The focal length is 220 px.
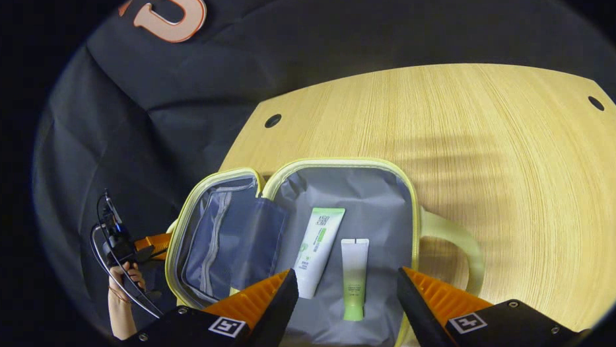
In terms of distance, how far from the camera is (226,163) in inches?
23.28

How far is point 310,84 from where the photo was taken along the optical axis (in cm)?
55.2

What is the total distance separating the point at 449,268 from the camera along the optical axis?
18.6 cm

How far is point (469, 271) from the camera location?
0.547 feet

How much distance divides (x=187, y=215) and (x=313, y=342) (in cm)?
33.3

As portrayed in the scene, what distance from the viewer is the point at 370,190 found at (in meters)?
0.266

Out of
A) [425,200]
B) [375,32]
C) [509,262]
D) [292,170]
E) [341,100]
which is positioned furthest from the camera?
[341,100]

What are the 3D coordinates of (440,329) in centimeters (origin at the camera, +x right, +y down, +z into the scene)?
(5.3, 7.6, 5.3)

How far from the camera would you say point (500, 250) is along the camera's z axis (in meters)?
0.157

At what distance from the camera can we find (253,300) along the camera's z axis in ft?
0.329

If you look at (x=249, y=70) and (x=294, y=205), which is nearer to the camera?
(x=294, y=205)

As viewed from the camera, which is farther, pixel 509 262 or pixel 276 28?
pixel 276 28

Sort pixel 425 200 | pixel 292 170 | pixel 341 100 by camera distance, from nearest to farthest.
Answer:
pixel 425 200 → pixel 292 170 → pixel 341 100

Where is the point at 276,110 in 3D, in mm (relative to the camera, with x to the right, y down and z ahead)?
(-97, -214, 607)

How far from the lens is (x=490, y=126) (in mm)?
244

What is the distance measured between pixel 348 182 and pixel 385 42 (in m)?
0.368

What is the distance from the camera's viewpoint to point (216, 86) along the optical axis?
570 mm

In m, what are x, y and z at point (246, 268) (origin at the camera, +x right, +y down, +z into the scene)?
(-0.081, 0.131, 0.235)

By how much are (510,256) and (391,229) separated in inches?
6.50

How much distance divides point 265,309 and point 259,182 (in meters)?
0.239

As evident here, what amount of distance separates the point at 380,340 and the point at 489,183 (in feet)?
0.884

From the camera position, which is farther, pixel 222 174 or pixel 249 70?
pixel 249 70

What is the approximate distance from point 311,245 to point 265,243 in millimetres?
62
